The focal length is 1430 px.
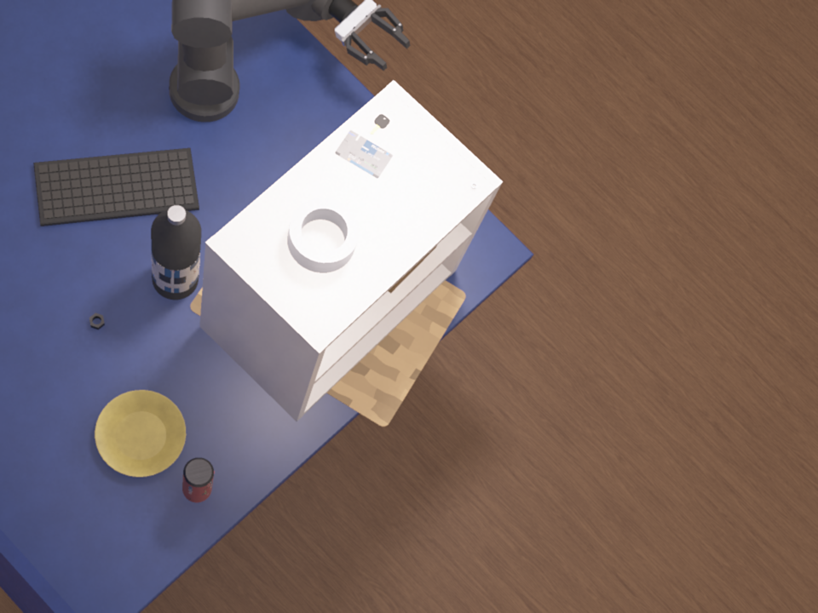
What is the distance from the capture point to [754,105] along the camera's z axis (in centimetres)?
397.6

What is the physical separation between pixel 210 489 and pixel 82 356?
35.9 centimetres

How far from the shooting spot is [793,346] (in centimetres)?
374.2

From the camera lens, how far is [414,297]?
2760mm

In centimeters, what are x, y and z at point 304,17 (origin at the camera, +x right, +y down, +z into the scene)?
(-20.7, -57.3, 282.3)

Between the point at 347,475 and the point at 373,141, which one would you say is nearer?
the point at 373,141

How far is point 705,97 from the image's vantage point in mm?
3959

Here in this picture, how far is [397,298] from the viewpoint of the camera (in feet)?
8.326

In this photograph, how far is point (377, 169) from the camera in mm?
2394

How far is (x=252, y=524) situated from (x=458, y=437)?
21.63 inches

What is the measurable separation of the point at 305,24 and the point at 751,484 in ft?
5.509

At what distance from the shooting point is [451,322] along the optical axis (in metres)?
2.774

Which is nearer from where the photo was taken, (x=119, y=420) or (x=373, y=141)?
(x=373, y=141)

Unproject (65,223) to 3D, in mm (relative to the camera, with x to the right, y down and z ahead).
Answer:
(-654, -158, 2711)

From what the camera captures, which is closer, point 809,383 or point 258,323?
point 258,323

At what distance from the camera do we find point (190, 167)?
278.1 centimetres

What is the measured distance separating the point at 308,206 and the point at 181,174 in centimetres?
55.9
